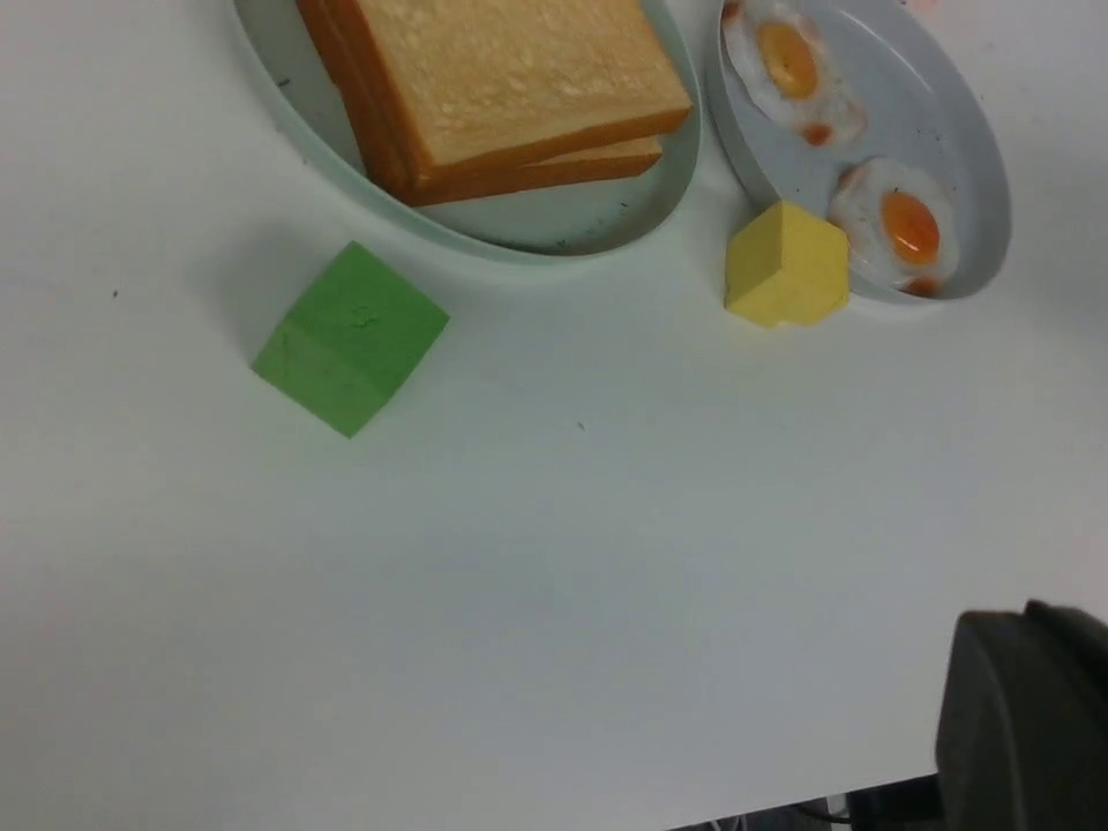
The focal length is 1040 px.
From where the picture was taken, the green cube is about 28 cm away.
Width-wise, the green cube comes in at 4 cm.
